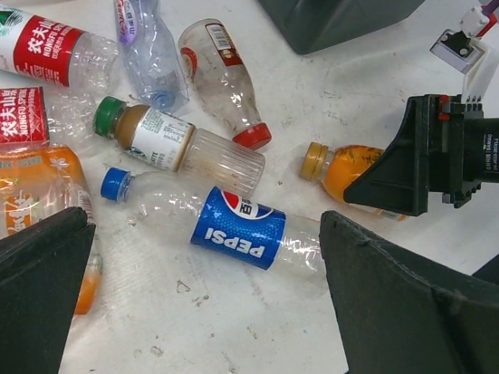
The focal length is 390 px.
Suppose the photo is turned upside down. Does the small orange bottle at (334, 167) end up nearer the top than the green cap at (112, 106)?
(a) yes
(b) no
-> a
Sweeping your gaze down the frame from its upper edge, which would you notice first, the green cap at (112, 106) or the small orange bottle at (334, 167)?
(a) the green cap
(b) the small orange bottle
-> a
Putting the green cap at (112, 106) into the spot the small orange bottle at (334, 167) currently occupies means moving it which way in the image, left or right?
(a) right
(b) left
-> a
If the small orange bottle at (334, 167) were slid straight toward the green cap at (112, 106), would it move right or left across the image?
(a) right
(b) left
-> b
